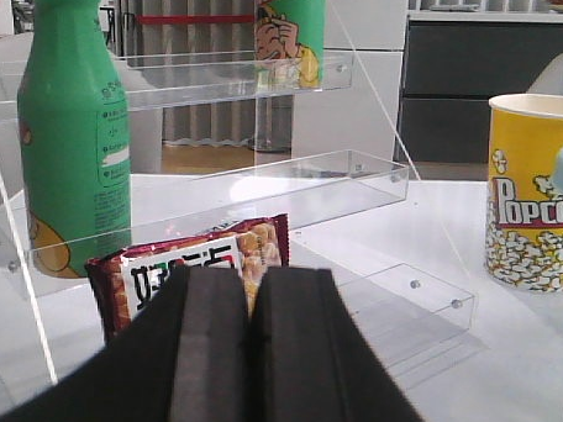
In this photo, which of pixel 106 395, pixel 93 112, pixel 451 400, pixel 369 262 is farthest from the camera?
pixel 369 262

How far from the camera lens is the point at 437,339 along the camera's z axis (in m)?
0.525

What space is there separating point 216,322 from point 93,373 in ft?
0.075

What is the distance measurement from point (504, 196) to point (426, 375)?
0.209 m

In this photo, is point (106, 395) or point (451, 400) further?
point (451, 400)

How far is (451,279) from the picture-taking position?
2.075ft

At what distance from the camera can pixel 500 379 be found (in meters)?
0.476

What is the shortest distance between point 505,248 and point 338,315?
552 mm

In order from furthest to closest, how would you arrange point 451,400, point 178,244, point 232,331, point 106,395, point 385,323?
1. point 385,323
2. point 451,400
3. point 178,244
4. point 232,331
5. point 106,395

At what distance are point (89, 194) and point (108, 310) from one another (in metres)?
0.071

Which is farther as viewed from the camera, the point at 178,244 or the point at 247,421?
the point at 178,244

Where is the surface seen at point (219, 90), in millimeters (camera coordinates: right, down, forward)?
(-51, -98, 484)

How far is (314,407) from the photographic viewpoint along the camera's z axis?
0.075 metres

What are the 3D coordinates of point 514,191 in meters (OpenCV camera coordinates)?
(0.218, -0.019, 0.583)

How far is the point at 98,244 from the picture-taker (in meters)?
0.371

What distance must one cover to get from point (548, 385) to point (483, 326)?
84 millimetres

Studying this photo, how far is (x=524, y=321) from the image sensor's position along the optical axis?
559 mm

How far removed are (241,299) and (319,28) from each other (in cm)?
47.9

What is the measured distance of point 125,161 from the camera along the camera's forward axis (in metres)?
0.379

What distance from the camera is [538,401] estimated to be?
0.452m

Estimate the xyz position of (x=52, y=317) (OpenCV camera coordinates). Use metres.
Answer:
(-0.202, 0.094, 0.534)

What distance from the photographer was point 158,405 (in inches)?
2.84

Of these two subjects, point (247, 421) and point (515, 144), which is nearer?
point (247, 421)
